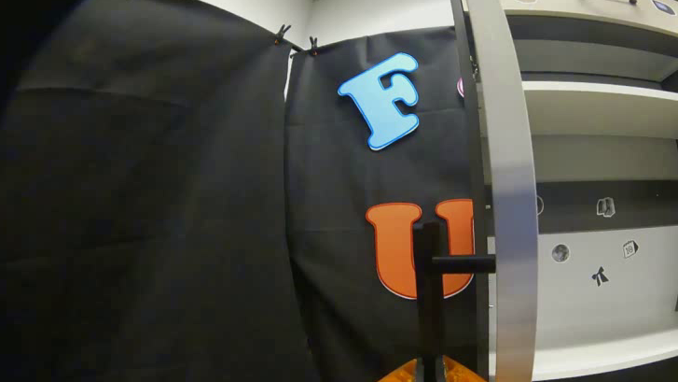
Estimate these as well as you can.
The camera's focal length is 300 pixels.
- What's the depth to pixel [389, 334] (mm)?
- 746mm from the camera.
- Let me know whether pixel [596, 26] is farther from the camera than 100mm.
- yes
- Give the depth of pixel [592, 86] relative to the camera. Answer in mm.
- That's 239mm.
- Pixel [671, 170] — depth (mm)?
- Around 312mm.
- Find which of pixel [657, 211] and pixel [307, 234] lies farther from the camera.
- I think pixel [307, 234].
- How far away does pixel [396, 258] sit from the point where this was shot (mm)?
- Pixel [396, 258] sits about 742mm away.
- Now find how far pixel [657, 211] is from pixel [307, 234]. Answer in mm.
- About 881mm.
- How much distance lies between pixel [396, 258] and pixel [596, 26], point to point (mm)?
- That's roughly 725mm.
